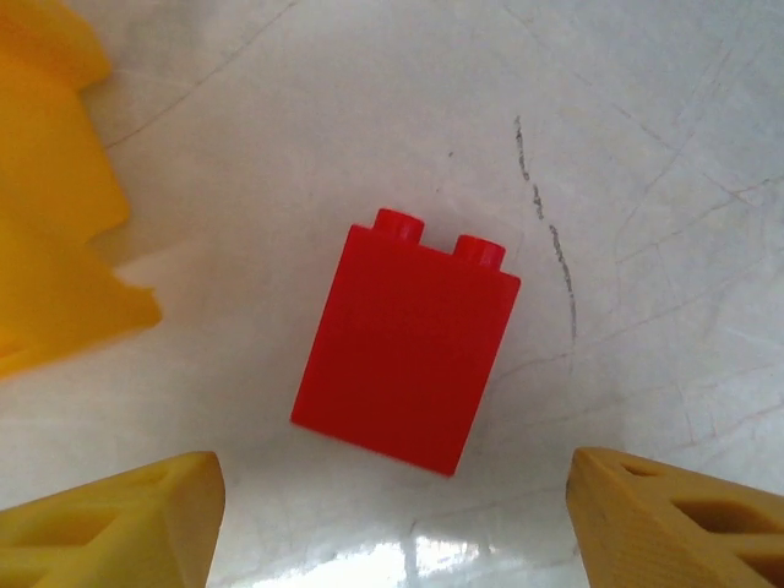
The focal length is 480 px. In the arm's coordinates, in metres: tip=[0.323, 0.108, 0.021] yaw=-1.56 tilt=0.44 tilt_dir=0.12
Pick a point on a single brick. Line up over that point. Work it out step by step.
Single brick: pixel (407, 349)
Spot straight below the gripper: (396, 458)
Offset right in the picture ≈ 0.003 m
Offset up in the picture ≈ 0.026 m
Picture right, in the arm's axes = (cos(yaw), sin(yaw)) = (cos(-1.56), sin(-1.56)) = (0.011, -1.000)
Picture up, in the arm's axes = (-sin(yaw), cos(yaw)) = (1.000, 0.011)
Move = offset right * picture right + offset up * picture up = 0.003 * (0.011, -1.000) + 0.026 * (1.000, 0.011) = (0.026, -0.003) m
Goal = tip + move = (0.323, 0.108) + (0.026, -0.003) = (0.349, 0.105) m
Length of the move = sqrt(0.026^2 + (-0.003)^2) = 0.026 m
Lined up before the move (within 0.02 m)? 0.026 >= 0.02, so no
